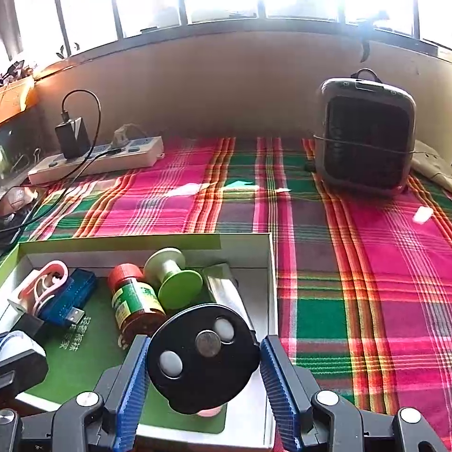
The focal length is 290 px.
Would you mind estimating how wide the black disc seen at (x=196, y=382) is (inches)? about 1.7 in
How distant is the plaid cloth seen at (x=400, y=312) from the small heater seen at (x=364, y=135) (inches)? about 7.5 in
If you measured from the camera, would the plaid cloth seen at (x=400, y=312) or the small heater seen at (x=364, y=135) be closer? the plaid cloth
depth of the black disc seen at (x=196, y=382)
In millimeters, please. about 108 mm
